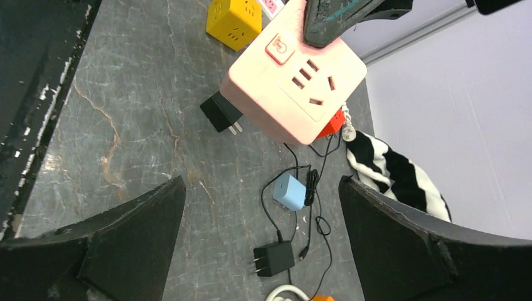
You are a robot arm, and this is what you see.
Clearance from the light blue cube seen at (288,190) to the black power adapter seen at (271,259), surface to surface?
55 mm
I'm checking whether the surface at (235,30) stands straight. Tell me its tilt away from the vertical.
1°
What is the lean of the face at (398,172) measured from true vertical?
10°
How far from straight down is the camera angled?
50°
